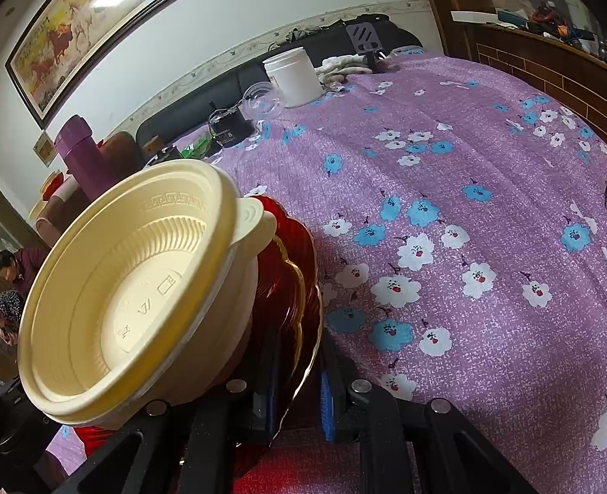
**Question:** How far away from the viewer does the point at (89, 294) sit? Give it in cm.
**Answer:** 13.1

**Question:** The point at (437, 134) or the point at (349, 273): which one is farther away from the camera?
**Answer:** point at (437, 134)

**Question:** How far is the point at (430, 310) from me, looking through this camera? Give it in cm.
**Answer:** 12.3

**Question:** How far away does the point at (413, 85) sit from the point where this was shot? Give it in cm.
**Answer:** 33.3

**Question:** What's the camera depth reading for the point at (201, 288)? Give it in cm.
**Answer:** 7.0

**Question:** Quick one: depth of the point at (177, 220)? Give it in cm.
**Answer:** 14.5

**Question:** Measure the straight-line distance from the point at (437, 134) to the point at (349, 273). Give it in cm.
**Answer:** 18.4

